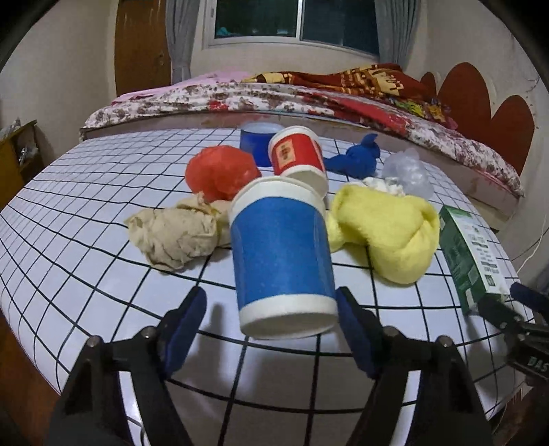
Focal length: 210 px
Q1. What depth does the camera see the blue wad at (357,160) at? No need to be exact.
A1. around 27 cm

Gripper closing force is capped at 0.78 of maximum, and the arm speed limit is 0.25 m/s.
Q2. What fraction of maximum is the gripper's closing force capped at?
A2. The closing force is capped at 0.78 of maximum.

Q3. Find the real distance, not the image one, between the beige paper wad at (175,233) and pixel (191,113). No need to be exact.
A3. around 50 cm

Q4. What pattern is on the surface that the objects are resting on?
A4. Dark grid lines on white

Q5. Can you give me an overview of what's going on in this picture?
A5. A black gripper reaches toward a group of cups, cans and crumpled wads on a light surface. Behind them is a bed with a floral cover and colourful blankets, with a window and curtains at the back of the room.

Q6. How far would I have to move to get from the yellow cloth at (388,233) to the blue wad at (357,160) in a straight line? No need to be exact.
A6. around 19 cm

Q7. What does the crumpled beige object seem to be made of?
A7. It seems to be made of crumpled paper.

Q8. The red wad at (219,172) and the spot at (296,156): distance? No need to be exact.
A8. around 8 cm

